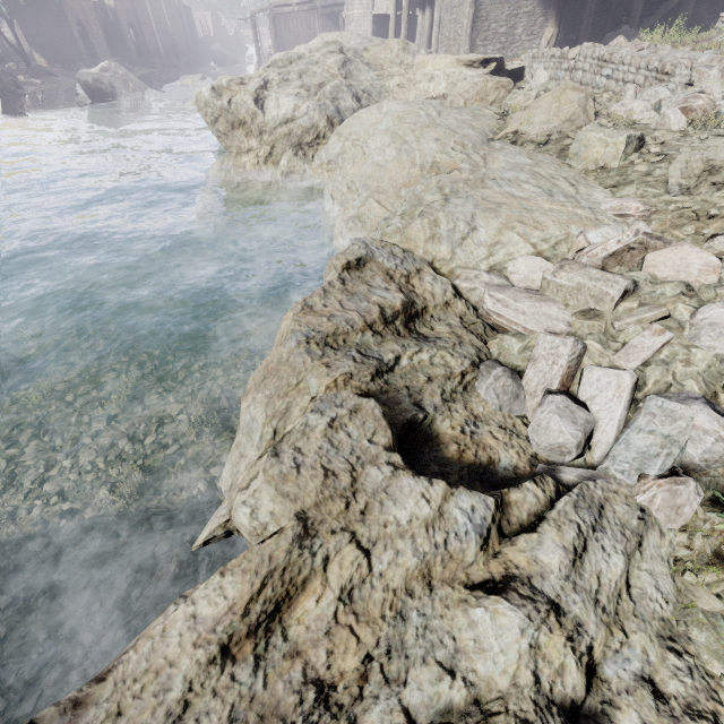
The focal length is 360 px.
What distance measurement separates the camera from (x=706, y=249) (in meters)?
3.68

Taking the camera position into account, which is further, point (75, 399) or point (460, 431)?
point (75, 399)

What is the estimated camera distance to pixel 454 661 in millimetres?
1773

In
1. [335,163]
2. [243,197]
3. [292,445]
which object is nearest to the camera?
[292,445]

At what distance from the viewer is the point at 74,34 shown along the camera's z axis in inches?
1652

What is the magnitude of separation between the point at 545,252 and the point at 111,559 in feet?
17.4

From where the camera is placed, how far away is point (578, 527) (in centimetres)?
213

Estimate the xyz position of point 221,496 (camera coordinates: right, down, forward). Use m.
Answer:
(-1.33, 1.27, 3.43)

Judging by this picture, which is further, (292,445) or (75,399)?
(75,399)

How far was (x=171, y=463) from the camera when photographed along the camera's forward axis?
13.3ft

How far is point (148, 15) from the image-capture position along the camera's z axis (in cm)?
5500

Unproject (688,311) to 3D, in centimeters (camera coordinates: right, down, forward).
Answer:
(268, -41, 297)

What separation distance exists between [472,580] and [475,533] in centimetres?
24

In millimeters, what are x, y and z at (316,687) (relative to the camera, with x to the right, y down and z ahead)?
(-201, 1429, 1591)

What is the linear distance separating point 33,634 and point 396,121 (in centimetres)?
956

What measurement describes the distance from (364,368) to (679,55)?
11.3m

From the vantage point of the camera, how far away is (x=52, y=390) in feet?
17.0

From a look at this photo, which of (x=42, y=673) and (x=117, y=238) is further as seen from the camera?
(x=117, y=238)

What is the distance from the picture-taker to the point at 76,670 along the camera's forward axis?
2.67m

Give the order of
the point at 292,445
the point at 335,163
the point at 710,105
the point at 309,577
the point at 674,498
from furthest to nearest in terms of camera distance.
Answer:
the point at 335,163
the point at 710,105
the point at 674,498
the point at 292,445
the point at 309,577

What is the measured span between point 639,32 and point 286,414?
751 inches

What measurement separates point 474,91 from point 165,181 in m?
11.8

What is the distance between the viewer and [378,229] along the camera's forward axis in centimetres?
509
